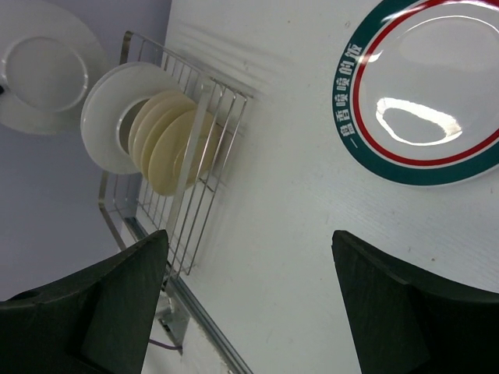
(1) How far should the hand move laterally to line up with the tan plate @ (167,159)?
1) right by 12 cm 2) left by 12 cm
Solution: 2
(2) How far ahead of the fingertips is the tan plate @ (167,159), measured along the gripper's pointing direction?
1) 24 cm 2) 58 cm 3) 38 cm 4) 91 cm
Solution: 1
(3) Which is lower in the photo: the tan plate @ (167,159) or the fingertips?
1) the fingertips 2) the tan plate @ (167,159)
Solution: 1
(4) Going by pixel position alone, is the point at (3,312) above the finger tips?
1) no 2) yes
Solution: 1
